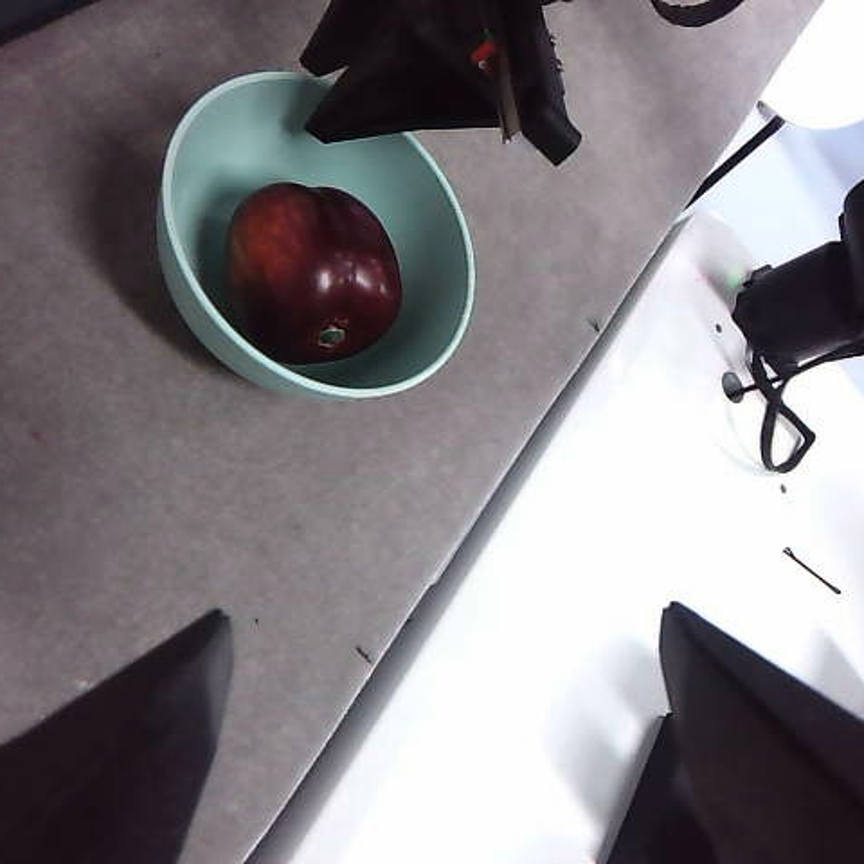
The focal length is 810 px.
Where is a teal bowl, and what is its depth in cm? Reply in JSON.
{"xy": [242, 139], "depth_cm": 30.1}
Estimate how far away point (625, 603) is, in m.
0.403
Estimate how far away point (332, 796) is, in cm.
29.4
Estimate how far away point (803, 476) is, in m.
0.516
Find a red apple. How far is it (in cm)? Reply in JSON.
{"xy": [314, 269], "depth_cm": 28.0}
